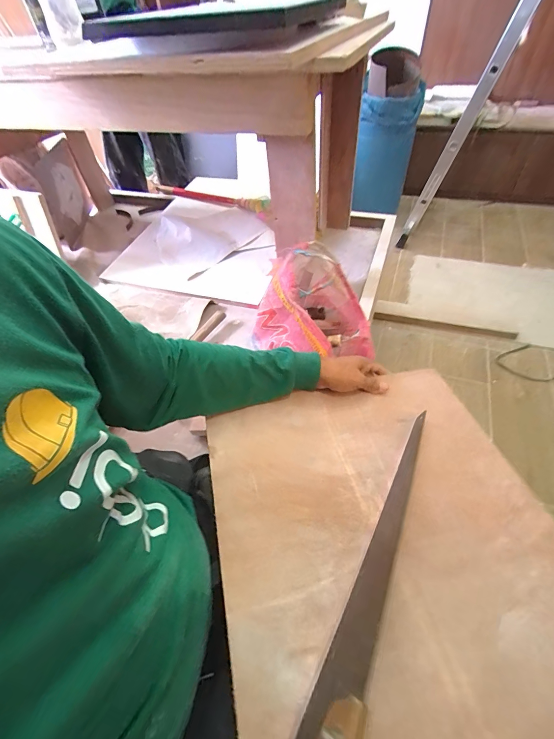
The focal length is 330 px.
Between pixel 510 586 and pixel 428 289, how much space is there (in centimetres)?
145.4

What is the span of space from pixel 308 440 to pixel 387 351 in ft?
3.056

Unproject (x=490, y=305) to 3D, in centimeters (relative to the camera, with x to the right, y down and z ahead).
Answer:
(92.8, -27.7, 143.9)

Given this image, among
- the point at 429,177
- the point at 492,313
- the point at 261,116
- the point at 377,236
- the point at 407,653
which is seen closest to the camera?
the point at 407,653

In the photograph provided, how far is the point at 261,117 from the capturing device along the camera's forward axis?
1.999ft

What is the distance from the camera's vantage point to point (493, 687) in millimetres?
337

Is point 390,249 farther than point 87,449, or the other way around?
point 390,249

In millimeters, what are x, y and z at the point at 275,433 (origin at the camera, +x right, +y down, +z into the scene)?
(-3, 103, 534)

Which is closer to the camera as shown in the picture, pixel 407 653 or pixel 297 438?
pixel 407 653

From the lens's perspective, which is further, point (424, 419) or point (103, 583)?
point (424, 419)

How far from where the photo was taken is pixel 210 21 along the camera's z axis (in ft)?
1.615

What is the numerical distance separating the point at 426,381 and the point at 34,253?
60.4cm

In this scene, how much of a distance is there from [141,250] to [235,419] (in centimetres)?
95.4

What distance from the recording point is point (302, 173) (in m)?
0.716

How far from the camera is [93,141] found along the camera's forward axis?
1545 millimetres

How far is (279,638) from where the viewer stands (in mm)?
353

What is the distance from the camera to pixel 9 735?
0.178 m

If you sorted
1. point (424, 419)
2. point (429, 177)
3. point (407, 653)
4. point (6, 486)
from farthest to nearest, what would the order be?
point (429, 177) > point (424, 419) > point (407, 653) > point (6, 486)

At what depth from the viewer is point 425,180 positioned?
2205 mm

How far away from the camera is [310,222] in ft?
2.365

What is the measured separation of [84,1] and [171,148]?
70.3cm

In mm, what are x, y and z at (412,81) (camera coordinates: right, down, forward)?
(620, -1314, 1512)

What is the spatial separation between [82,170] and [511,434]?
1.979m
